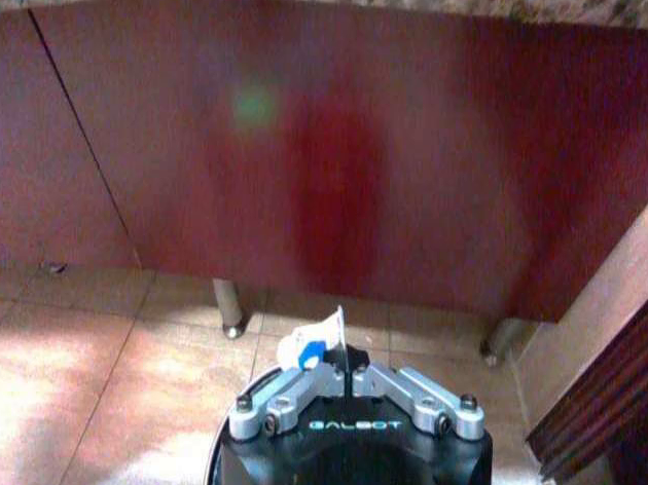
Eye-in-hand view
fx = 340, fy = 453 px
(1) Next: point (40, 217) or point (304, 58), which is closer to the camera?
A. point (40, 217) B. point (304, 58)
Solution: B
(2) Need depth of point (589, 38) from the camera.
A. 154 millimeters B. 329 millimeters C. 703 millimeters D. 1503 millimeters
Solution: B
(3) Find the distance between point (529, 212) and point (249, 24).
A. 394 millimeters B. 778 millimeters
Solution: A
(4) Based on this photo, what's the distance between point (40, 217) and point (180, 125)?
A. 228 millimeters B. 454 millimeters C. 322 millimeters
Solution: C
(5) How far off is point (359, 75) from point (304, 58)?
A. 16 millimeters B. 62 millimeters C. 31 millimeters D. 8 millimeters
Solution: B
